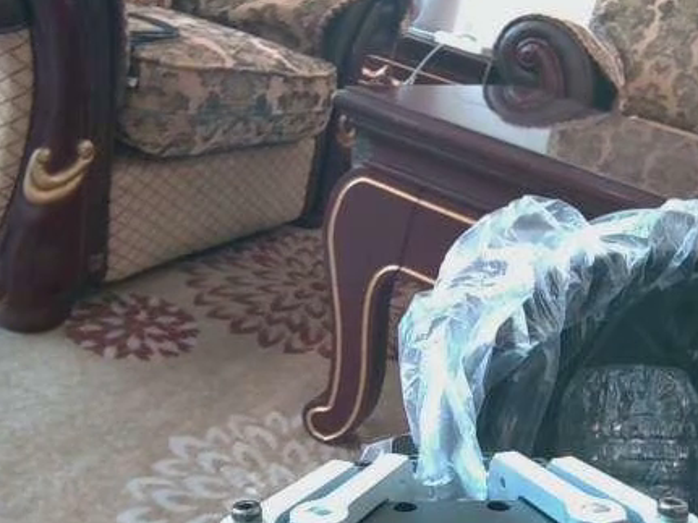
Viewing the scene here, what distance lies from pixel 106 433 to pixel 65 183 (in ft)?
1.198

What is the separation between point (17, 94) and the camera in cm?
89.8

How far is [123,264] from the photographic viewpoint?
45.97 inches

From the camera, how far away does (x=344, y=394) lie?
2.989 feet

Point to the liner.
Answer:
(532, 292)

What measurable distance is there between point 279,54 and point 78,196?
507 millimetres

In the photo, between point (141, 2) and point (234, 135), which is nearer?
point (234, 135)

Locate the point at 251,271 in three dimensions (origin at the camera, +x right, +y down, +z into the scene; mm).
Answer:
(-209, 23, 1418)

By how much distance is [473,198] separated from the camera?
0.735 m

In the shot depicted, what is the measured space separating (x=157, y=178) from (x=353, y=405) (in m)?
0.545

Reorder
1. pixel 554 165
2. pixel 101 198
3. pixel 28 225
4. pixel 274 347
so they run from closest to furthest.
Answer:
1. pixel 554 165
2. pixel 28 225
3. pixel 101 198
4. pixel 274 347

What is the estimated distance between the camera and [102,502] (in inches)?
30.28

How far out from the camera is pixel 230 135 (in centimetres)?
118.9

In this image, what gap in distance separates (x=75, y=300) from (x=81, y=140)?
284 mm

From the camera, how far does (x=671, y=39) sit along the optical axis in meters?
2.116

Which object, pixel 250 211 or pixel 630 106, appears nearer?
pixel 250 211

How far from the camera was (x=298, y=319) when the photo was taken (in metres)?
1.269

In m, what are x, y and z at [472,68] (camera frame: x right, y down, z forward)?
(0.382, -0.592, 1.976)
